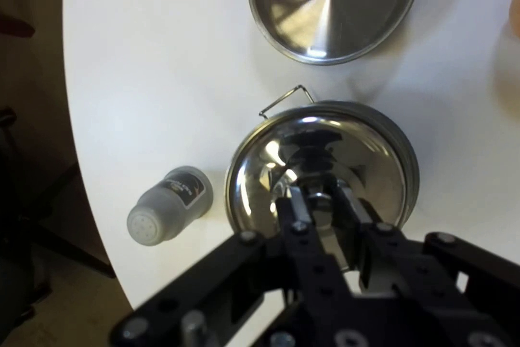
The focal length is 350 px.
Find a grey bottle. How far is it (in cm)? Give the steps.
Position in the image: (175, 203)
Edge pixels: (153, 186), (185, 227)
Size in pixels = sqrt((185 - 153)**2 + (227 - 186)**2) = 52 px
Actual size ~ 3.7 cm
Distance = focal length * actual size / size in pixels = 350 * 3.7 / 52 = 24.9 cm
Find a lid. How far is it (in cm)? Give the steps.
Position in the image: (338, 133)
Edge pixels: (228, 174), (416, 159)
Size in pixels = sqrt((416 - 228)**2 + (174 - 159)**2) = 189 px
Actual size ~ 9.5 cm
Distance = focal length * actual size / size in pixels = 350 * 9.5 / 189 = 17.6 cm
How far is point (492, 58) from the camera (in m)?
0.22
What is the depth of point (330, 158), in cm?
17.0
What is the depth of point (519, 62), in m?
0.21
